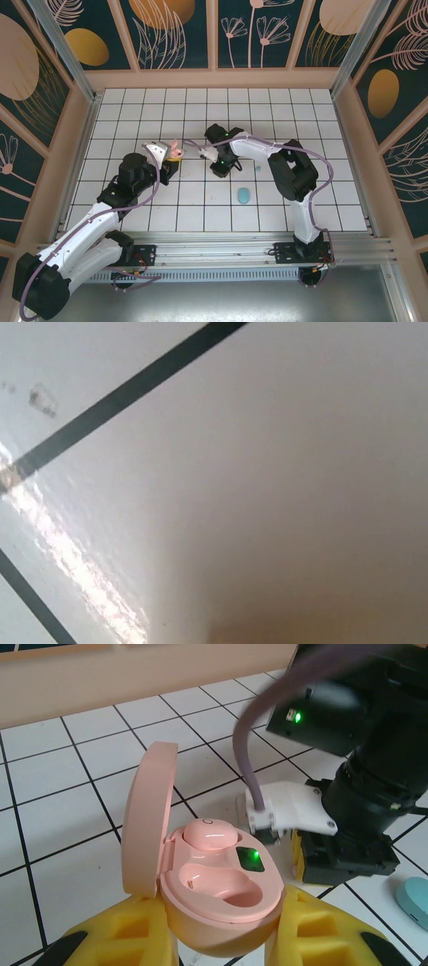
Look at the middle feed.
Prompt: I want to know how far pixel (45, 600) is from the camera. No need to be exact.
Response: Looks like 10 cm.

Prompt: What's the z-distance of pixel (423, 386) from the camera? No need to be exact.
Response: Somewhere near 8 cm.

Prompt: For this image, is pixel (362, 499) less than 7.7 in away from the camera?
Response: yes

